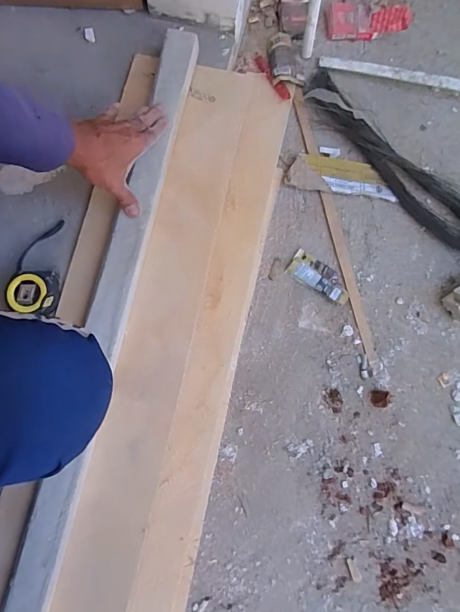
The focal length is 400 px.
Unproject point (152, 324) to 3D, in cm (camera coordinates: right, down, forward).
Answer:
(-11.7, 2.7, 58.9)

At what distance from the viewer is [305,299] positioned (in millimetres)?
697

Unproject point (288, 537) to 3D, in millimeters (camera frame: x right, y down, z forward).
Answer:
(89, 357, 633)

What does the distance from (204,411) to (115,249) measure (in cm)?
28.7

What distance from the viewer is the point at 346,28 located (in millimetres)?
758

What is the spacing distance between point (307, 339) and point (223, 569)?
0.380 meters

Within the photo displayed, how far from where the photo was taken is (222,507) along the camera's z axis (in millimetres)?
639

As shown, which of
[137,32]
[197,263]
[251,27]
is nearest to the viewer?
[197,263]

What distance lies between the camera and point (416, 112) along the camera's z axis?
0.764 meters

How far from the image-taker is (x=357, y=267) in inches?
28.02

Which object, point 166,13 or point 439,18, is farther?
point 439,18

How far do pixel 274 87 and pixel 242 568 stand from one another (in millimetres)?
825

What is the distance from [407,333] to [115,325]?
0.488 metres

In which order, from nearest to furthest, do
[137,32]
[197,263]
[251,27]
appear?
[197,263] → [137,32] → [251,27]

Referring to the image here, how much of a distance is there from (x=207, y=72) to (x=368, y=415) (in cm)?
64.1

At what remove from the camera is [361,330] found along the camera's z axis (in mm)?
693

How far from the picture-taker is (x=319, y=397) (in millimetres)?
676

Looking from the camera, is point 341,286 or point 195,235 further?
point 341,286

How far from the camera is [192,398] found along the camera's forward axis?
2.090ft

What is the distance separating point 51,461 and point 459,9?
106.6 centimetres

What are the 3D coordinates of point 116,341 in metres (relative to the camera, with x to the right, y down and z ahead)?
(-0.162, 0.050, 0.558)

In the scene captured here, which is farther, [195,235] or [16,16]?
[16,16]

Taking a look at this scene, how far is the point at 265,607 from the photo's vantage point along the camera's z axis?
0.616m
